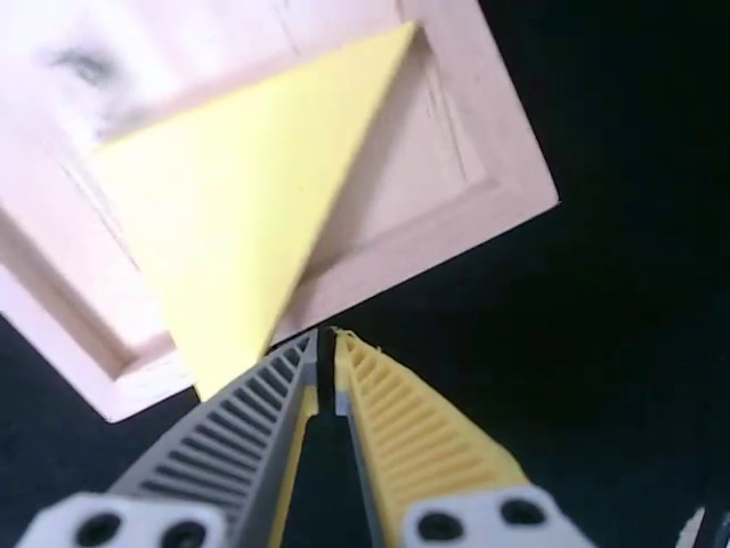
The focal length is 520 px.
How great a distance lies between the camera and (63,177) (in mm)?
119

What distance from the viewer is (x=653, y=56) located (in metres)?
0.109

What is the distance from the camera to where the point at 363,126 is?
0.111 m

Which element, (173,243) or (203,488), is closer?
(203,488)

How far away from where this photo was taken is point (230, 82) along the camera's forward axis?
11.0cm

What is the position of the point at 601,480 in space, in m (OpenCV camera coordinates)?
(0.076, 0.065, 0.159)

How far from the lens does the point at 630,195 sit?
12.1 cm

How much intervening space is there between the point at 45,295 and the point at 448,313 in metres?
0.101

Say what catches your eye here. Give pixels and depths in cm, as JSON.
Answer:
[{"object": "tray", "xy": [485, 210], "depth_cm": 11.8}, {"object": "yellow triangle", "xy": [241, 194], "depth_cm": 11.7}]

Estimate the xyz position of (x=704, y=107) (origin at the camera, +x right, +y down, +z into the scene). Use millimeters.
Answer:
(76, -35, 113)

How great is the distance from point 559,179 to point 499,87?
0.089ft

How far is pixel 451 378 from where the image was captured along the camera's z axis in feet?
0.471

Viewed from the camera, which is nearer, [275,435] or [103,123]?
[275,435]

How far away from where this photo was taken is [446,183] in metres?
0.118

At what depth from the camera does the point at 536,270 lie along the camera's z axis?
130 mm

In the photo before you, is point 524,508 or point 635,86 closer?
point 524,508

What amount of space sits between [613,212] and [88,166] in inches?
4.80

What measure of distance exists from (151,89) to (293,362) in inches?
2.60
